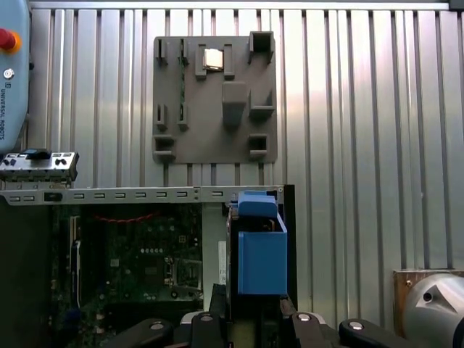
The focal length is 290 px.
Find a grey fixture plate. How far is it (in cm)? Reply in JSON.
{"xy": [214, 102], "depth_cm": 47.9}
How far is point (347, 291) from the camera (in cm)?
47.3
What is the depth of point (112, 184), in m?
0.474
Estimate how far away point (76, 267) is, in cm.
38.1
